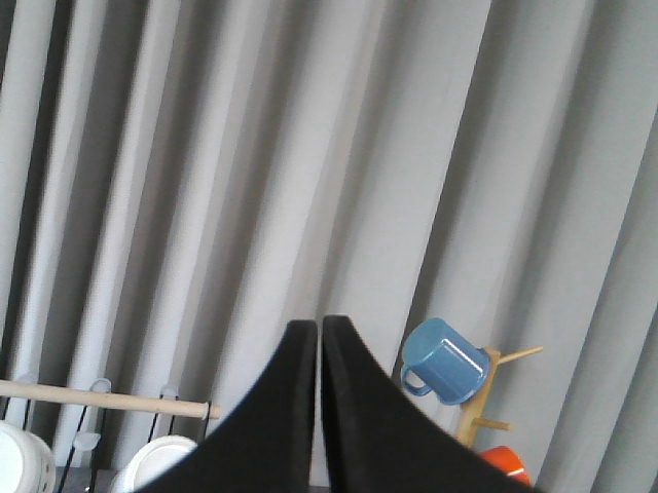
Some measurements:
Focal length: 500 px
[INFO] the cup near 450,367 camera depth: 21.6 inches
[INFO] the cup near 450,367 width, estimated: 4.1 inches
